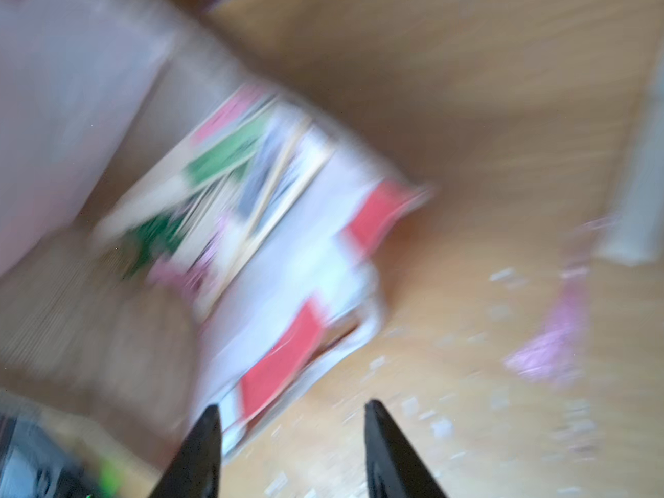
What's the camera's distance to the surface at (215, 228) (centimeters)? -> 34
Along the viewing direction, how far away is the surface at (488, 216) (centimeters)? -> 28
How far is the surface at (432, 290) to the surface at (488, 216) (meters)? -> 0.07
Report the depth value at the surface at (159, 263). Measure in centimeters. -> 34
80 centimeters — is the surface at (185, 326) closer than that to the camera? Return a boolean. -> True
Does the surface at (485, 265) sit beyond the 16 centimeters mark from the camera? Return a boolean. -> True
